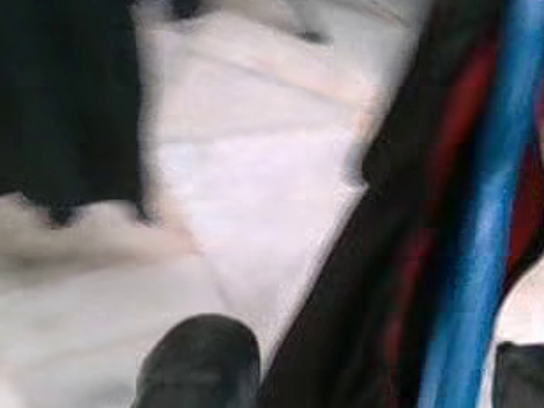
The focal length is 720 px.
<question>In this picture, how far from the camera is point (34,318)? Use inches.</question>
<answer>38.9</answer>
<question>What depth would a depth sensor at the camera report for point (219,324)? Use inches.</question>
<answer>3.8</answer>
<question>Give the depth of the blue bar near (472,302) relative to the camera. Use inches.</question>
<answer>5.2</answer>
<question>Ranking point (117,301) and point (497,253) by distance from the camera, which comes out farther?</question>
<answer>point (117,301)</answer>
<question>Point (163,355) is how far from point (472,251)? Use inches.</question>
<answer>2.9</answer>
